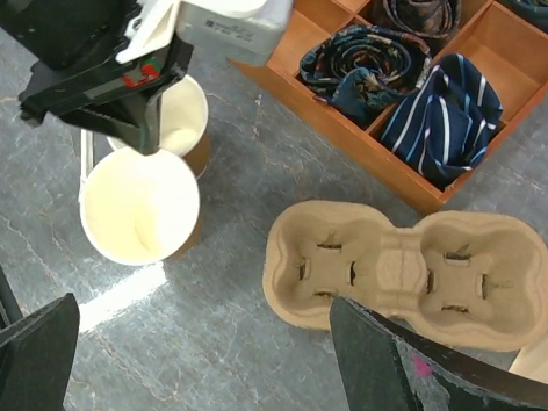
How much more forward travel do the fingers need to be level with the pulp cup carrier at (x=409, y=271)? Measure in cm.
13.3

What side-to-side motion aligns the claw with the pulp cup carrier at (x=409, y=271)? Measure in cm.
16.0 right

